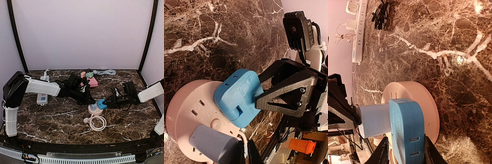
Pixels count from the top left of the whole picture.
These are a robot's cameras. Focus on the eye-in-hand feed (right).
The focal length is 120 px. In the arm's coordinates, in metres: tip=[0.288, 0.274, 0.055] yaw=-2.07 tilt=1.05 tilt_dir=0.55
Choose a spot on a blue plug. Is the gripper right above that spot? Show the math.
Blue plug: at (406, 129)
Spot straight below the gripper: (431, 132)
Error right in the picture ≈ 0.014 m (as if seen from straight overhead; perspective puts the point's pixel left of the landing spot)
Error up in the picture ≈ 0.018 m
Picture right, in the arm's axes = (cos(yaw), sin(yaw)) = (cos(-2.07), sin(-2.07)) = (-0.479, -0.878)
Picture up, in the arm's axes = (-sin(yaw), cos(yaw)) = (0.878, -0.479)
Move = error right × picture right + error up × picture up = 0.014 × (-0.479, -0.878) + 0.018 × (0.878, -0.479) = (0.009, -0.021) m
Goal = tip + move = (0.288, 0.274) + (0.009, -0.021) = (0.297, 0.253) m
Distance to move = √(0.009² + (-0.021)²) = 0.023 m
Lined up (within 0.02 m)? 0.023 ≥ 0.02, so no
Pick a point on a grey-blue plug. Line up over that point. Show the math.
Grey-blue plug: at (374, 119)
Spot straight below the gripper: (431, 132)
Error right in the picture ≈ -0.057 m
Error up in the picture ≈ 0.006 m
Picture right, in the arm's axes = (cos(yaw), sin(yaw)) = (cos(-2.07), sin(-2.07)) = (-0.479, -0.878)
Picture up, in the arm's axes = (-sin(yaw), cos(yaw)) = (0.878, -0.479)
Move = error right × picture right + error up × picture up = -0.057 × (-0.479, -0.878) + 0.006 × (0.878, -0.479) = (0.033, 0.047) m
Goal = tip + move = (0.288, 0.274) + (0.033, 0.047) = (0.321, 0.321) m
Distance to move = √(0.033² + 0.047²) = 0.057 m
Lined up to begin with (within 0.02 m)? 0.057 ≥ 0.02, so no
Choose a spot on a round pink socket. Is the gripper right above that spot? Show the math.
Round pink socket: at (426, 99)
Spot straight below the gripper: (431, 132)
Error right in the picture ≈ -0.013 m
Error up in the picture ≈ 0.033 m
Picture right, in the arm's axes = (cos(yaw), sin(yaw)) = (cos(-2.07), sin(-2.07)) = (-0.479, -0.878)
Picture up, in the arm's axes = (-sin(yaw), cos(yaw)) = (0.878, -0.479)
Move = error right × picture right + error up × picture up = -0.013 × (-0.479, -0.878) + 0.033 × (0.878, -0.479) = (0.035, -0.004) m
Goal = tip + move = (0.288, 0.274) + (0.035, -0.004) = (0.323, 0.270) m
Distance to move = √(0.035² + (-0.004)²) = 0.035 m
Lined up (within 0.02 m)? 0.035 ≥ 0.02, so no
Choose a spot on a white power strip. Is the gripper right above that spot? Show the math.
White power strip: at (358, 30)
Spot straight below the gripper: (431, 132)
Error right in the picture ≈ -0.354 m
Error up in the picture ≈ 0.251 m
Picture right, in the arm's axes = (cos(yaw), sin(yaw)) = (cos(-2.07), sin(-2.07)) = (-0.479, -0.878)
Picture up, in the arm's axes = (-sin(yaw), cos(yaw)) = (0.878, -0.479)
Move = error right × picture right + error up × picture up = -0.354 × (-0.479, -0.878) + 0.251 × (0.878, -0.479) = (0.390, 0.191) m
Goal = tip + move = (0.288, 0.274) + (0.390, 0.191) = (0.678, 0.465) m
Distance to move = √(0.390² + 0.191²) = 0.434 m
Lined up (within 0.02 m)? 0.434 ≥ 0.02, so no
